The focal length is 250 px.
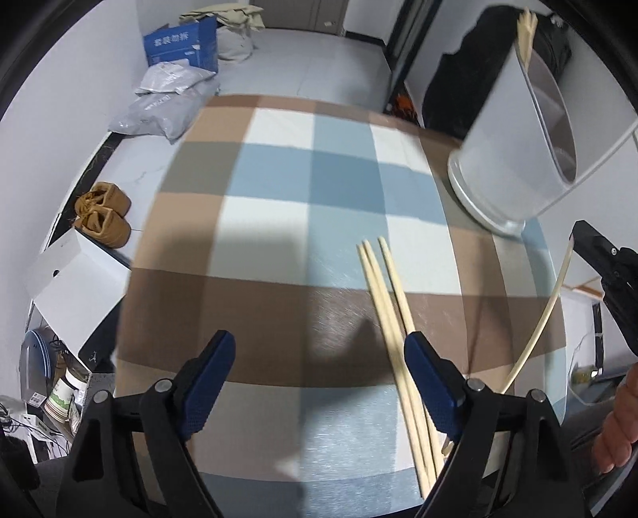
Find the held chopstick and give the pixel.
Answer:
[548,307]

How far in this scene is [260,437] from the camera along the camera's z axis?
0.117m

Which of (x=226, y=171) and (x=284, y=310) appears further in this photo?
(x=226, y=171)

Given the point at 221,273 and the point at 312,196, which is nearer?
the point at 221,273

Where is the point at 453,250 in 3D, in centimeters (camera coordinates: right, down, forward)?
(11.6, -1.9, 18.9)

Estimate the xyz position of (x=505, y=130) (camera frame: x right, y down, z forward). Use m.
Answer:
(0.148, -0.112, 0.127)

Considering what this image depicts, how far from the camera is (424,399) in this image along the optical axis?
3.36 inches

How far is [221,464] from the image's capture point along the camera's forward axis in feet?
0.346

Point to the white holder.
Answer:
[514,132]

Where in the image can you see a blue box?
(182, 44)

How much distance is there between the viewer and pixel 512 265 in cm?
19.8

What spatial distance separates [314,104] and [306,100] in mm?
12

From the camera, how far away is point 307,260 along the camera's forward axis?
16.3 centimetres

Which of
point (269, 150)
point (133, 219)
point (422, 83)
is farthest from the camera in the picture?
point (422, 83)

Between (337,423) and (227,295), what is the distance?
104 mm

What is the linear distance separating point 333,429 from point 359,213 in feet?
0.503

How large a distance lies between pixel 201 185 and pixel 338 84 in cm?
123.6

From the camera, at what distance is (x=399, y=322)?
157mm

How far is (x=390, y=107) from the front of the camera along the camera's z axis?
0.872 m

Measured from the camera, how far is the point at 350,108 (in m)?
0.241
